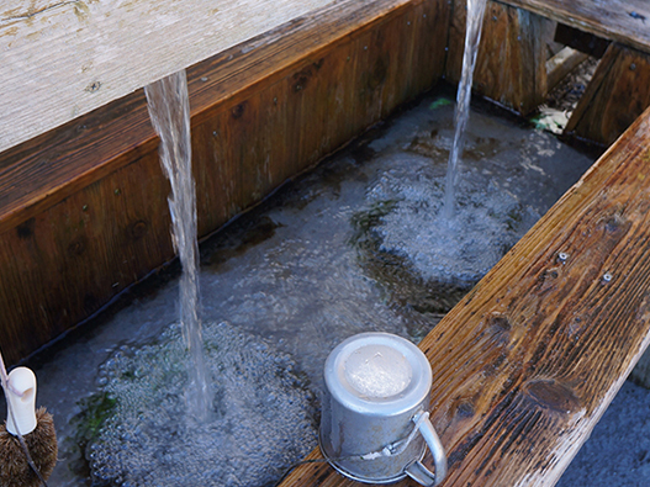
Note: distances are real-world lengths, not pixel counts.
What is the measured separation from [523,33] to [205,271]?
5.45 feet

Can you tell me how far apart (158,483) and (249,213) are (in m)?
1.06

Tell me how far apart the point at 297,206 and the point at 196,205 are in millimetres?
443

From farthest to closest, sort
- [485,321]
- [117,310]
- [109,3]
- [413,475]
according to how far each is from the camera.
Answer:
[117,310] → [485,321] → [413,475] → [109,3]

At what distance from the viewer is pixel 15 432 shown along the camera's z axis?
107 centimetres

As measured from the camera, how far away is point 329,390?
1145 millimetres

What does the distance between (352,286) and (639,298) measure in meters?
1.07

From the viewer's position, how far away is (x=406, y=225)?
2687mm

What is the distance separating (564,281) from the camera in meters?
1.59

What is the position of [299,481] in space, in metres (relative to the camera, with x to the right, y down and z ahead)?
(-0.04, 0.41, 1.24)

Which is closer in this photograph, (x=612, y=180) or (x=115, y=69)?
(x=115, y=69)

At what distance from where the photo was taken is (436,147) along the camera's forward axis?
3.02 meters

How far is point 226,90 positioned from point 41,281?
0.81 m

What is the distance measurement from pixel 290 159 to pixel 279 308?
0.65 metres

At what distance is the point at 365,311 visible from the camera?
2.37 metres

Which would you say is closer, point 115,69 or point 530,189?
point 115,69

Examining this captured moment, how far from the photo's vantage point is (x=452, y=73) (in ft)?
10.8

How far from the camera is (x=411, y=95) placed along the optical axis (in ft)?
10.4

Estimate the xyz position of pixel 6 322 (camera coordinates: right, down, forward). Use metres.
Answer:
(-0.91, 0.22, 2.01)

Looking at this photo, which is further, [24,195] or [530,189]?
[530,189]

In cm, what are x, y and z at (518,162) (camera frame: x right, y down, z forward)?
(82, -35, 295)

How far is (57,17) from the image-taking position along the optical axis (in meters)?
0.82

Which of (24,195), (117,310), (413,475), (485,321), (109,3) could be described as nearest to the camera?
(109,3)
